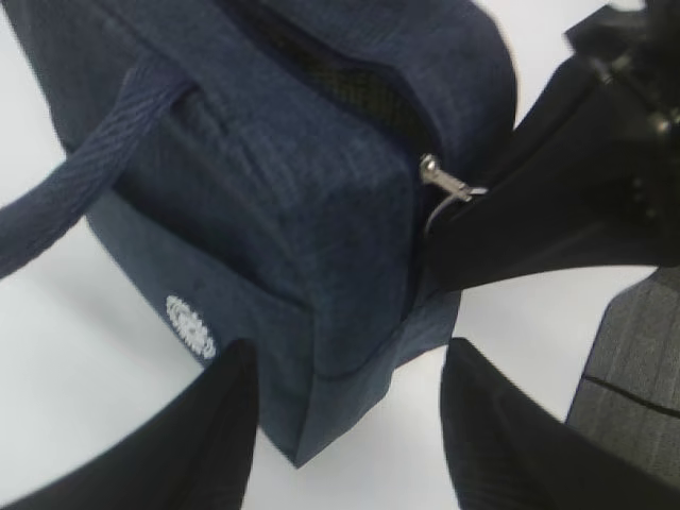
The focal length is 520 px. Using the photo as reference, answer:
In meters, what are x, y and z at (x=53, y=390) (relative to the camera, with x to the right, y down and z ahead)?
(-0.160, 0.085, 0.295)

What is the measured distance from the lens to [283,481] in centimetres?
27.6

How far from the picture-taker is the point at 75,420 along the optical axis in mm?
288

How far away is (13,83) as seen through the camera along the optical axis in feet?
1.306

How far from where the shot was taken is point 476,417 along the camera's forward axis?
0.317 ft

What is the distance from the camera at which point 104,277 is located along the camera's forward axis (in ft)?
1.074

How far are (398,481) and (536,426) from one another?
218mm

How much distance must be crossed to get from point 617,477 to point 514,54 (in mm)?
427

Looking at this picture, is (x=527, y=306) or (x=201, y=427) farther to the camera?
(x=527, y=306)

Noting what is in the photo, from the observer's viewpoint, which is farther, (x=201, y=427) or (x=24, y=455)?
(x=24, y=455)

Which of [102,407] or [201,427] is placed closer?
[201,427]

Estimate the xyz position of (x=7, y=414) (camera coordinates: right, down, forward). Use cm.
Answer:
(-18.0, 9.6, 28.6)

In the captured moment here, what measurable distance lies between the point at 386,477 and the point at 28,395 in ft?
0.661

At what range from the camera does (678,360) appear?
3.535 ft

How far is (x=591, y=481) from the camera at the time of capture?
7.0 centimetres

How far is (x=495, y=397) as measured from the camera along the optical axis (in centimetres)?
9.1

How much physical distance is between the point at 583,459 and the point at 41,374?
0.306 metres

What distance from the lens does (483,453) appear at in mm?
91

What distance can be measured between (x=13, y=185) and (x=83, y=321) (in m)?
0.116

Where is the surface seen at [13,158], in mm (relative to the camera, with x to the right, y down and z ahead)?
(-227, -54, 366)

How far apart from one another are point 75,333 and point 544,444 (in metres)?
0.299
